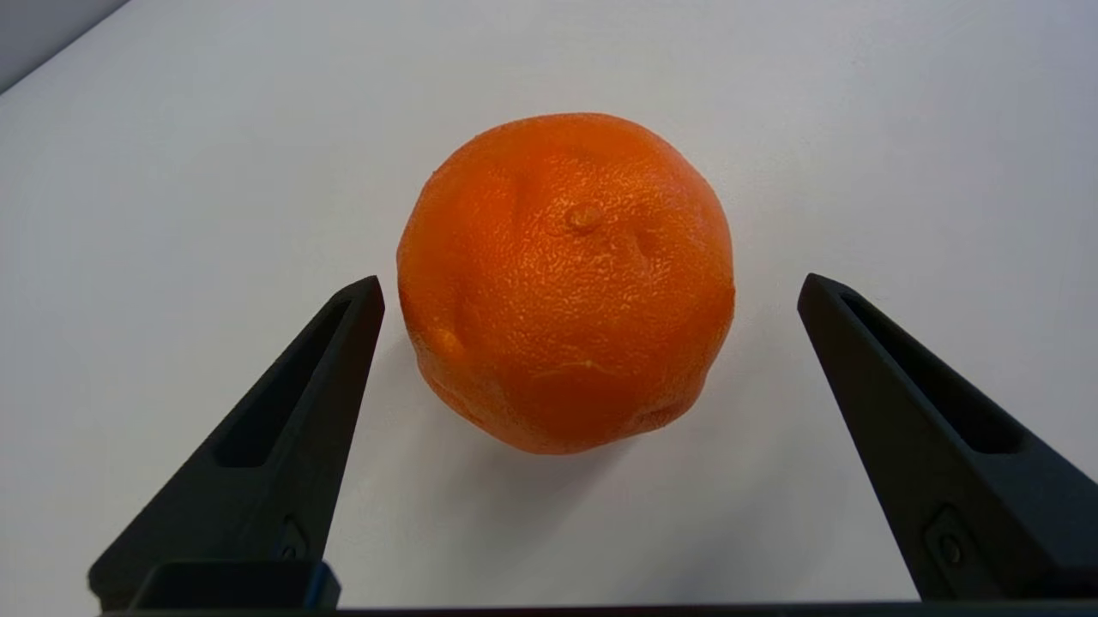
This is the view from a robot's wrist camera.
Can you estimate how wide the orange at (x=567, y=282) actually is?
7cm
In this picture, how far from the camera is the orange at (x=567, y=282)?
9cm
